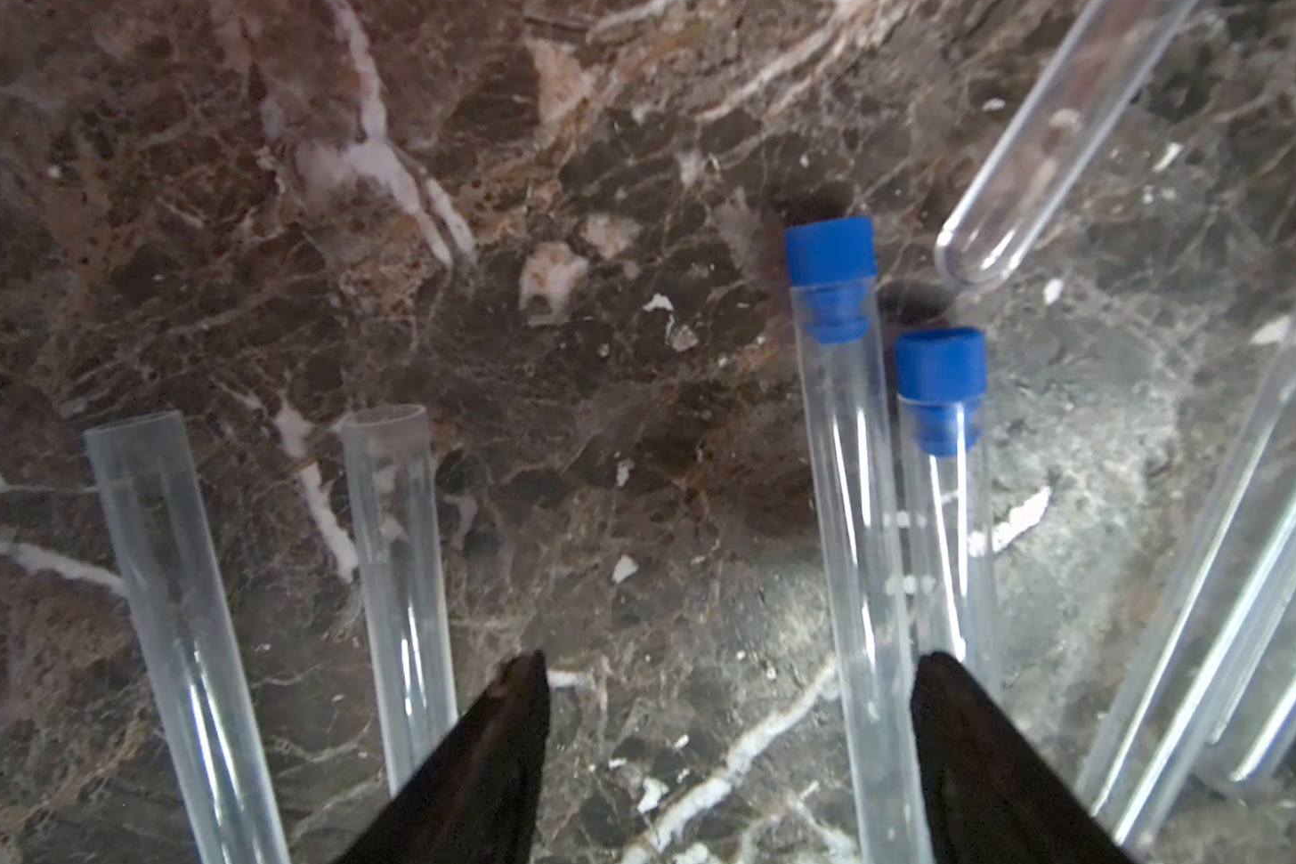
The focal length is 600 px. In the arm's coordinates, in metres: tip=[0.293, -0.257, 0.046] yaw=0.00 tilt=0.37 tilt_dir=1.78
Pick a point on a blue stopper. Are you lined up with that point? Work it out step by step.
Blue stopper: pixel (940, 355)
Going straight down, the gripper lands at: (733, 581)
Offset right in the image ≈ 0.036 m
Offset up in the image ≈ 0.047 m
Image right, in the arm's axes = (cos(yaw), sin(yaw)) = (cos(0.00), sin(0.00)) = (1.000, 0.000)
Image up, in the arm's axes = (-sin(yaw), cos(yaw)) = (0.000, 1.000)
Move = offset right × image right + offset up × image up = 0.036 × (1.000, 0.000) + 0.047 × (0.000, 1.000) = (0.036, 0.047) m
New position = tip + move = (0.293, -0.257) + (0.036, 0.047) = (0.329, -0.210) m
Length of the move = √(0.036² + 0.047²) = 0.059 m
Lined up (within 0.02 m)? 0.059 ≥ 0.02, so no
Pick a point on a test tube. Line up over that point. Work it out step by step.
Test tube: pixel (833, 255)
Going straight down, the gripper lands at: (733, 581)
Offset right in the image ≈ 0.017 m
Offset up in the image ≈ 0.063 m
Image right, in the arm's axes = (cos(yaw), sin(yaw)) = (cos(0.00), sin(0.00)) = (1.000, 0.000)
Image up, in the arm's axes = (-sin(yaw), cos(yaw)) = (0.000, 1.000)
Move = offset right × image right + offset up × image up = 0.017 × (1.000, 0.000) + 0.063 × (0.000, 1.000) = (0.017, 0.063) m
New position = tip + move = (0.293, -0.257) + (0.017, 0.063) = (0.310, -0.194) m
Length of the move = √(0.017² + 0.063²) = 0.065 m
Lined up to begin with (within 0.02 m)? 0.065 ≥ 0.02, so no
